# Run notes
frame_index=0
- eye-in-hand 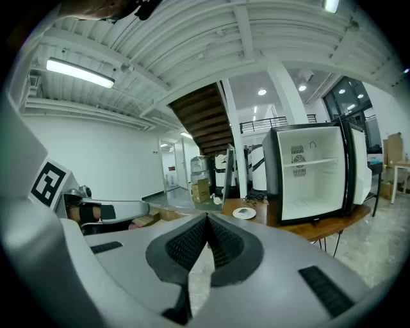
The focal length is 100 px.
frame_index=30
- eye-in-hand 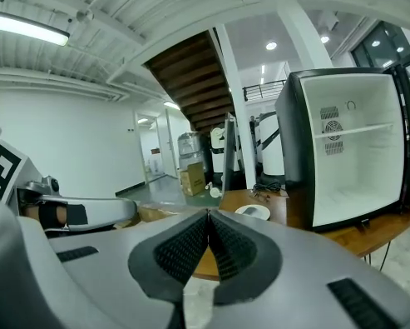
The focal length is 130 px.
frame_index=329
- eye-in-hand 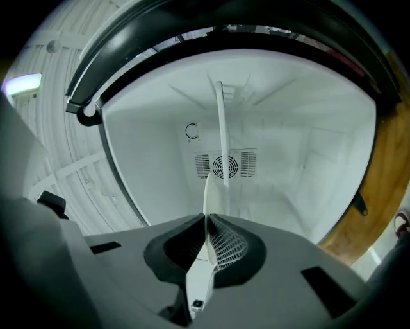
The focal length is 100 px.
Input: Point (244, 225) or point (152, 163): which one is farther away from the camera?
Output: point (152, 163)
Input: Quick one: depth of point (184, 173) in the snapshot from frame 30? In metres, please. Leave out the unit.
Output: 2.65
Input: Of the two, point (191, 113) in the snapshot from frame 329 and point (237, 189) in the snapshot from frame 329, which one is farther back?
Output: point (237, 189) in the snapshot from frame 329
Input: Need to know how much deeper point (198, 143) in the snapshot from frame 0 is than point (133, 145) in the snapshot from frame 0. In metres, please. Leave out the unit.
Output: 1.13
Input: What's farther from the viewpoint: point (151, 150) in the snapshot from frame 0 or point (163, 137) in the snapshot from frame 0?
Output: point (163, 137) in the snapshot from frame 0
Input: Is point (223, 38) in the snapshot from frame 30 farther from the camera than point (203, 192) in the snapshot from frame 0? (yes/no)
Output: no
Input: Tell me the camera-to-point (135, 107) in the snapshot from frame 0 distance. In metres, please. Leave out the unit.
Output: 2.60
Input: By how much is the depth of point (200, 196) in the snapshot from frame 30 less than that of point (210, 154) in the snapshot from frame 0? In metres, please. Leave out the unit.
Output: 1.95
